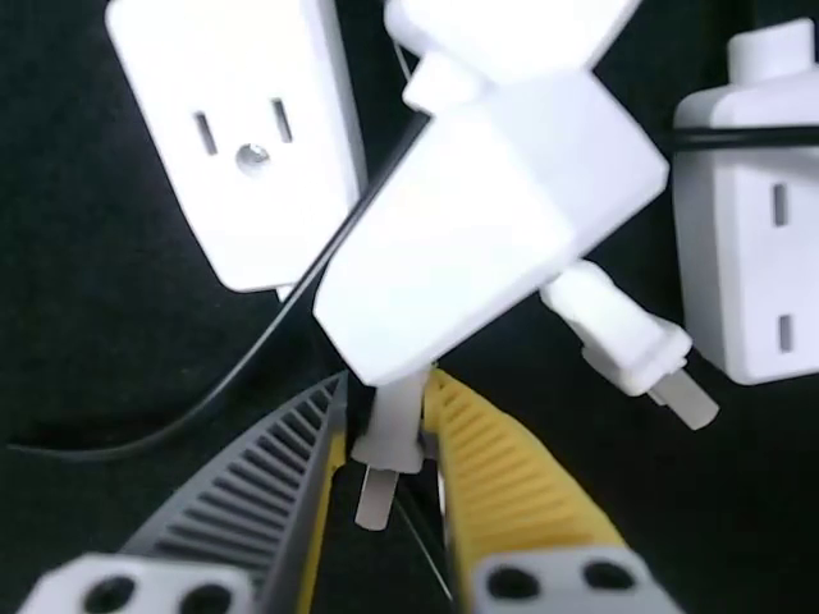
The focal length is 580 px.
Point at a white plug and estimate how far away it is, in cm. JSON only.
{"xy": [387, 435], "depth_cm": 12.2}
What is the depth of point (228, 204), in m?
0.107
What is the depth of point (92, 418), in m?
0.159
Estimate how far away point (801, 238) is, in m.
0.104
